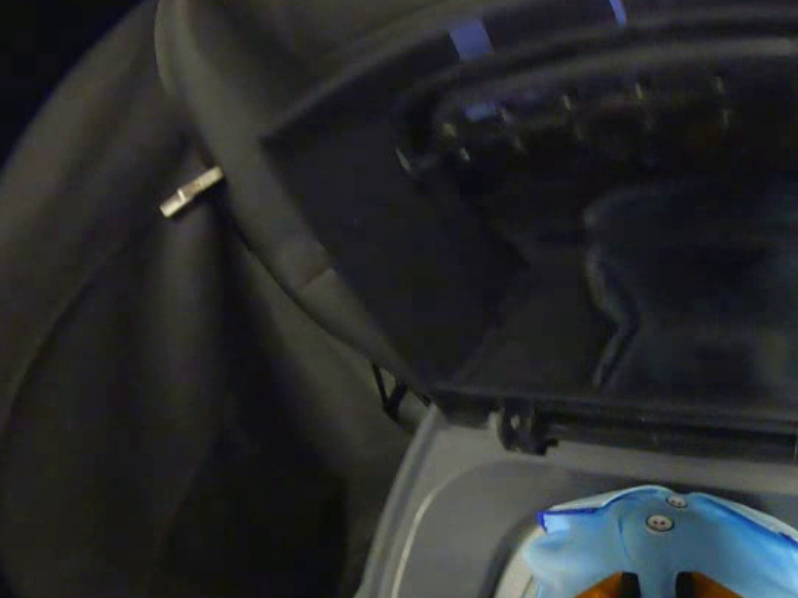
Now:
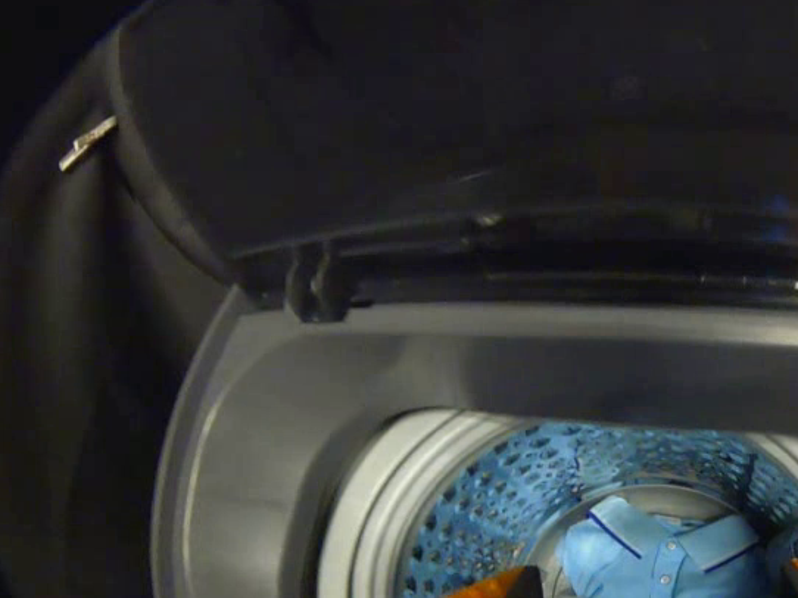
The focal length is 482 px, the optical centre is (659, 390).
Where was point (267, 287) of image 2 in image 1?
[458, 409]
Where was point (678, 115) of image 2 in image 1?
[788, 369]
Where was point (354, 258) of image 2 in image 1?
[547, 412]
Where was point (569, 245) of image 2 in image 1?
[711, 426]
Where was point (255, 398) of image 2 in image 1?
[455, 498]
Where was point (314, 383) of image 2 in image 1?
[506, 490]
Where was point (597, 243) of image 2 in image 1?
[730, 427]
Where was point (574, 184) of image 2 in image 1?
[720, 397]
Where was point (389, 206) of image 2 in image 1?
[584, 389]
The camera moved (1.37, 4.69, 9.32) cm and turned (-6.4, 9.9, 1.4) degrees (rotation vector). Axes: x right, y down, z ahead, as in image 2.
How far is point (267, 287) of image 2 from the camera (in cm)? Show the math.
In image 1: (458, 409)
Lens distortion: too large to triangulate
Depth ~ 17.4 cm
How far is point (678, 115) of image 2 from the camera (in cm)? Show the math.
In image 1: (788, 369)
Lens distortion: too large to triangulate
Depth ~ 10.3 cm
